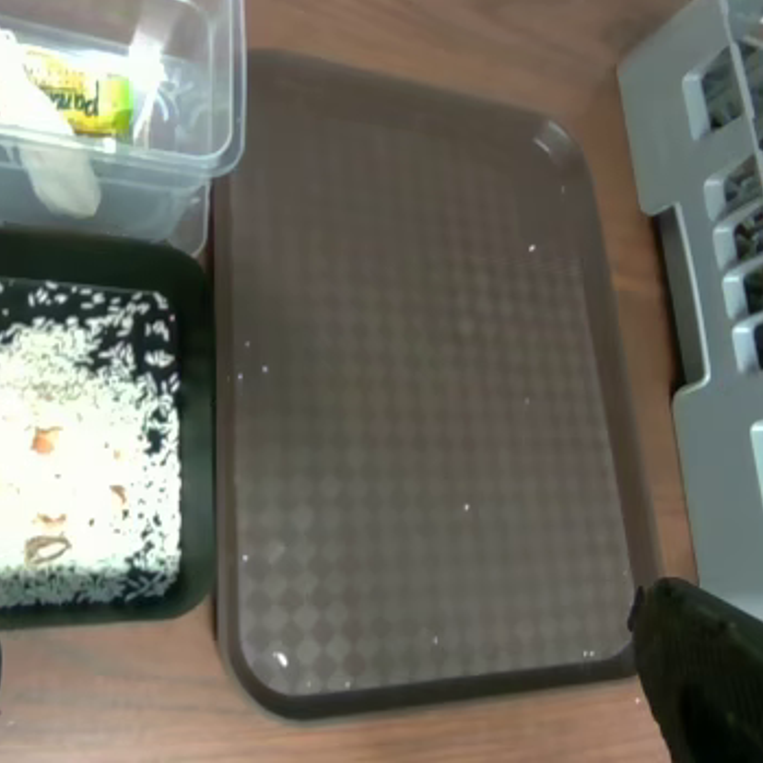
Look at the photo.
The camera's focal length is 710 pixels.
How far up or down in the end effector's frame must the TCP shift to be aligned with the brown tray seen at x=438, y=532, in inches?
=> down: 7.9 in
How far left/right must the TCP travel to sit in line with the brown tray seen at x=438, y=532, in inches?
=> right: 3.0 in
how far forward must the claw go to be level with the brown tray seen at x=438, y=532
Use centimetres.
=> 26.8 cm
